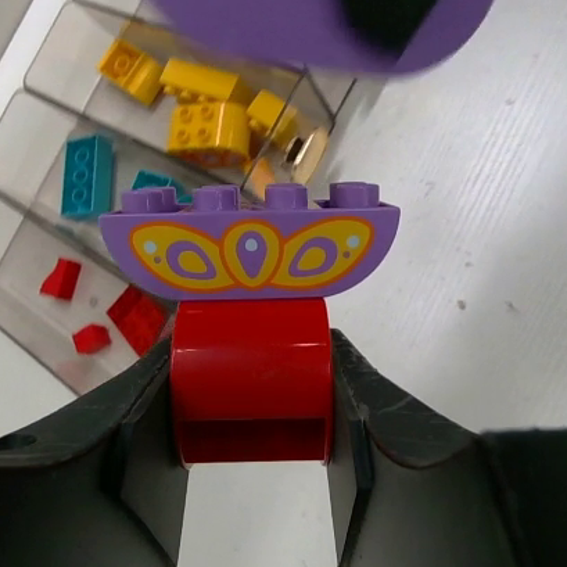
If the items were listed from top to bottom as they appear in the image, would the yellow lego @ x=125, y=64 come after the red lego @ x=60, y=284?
no
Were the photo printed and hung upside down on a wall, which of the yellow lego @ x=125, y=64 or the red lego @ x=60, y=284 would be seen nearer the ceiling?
the red lego
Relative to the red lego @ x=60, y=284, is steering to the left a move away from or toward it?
toward
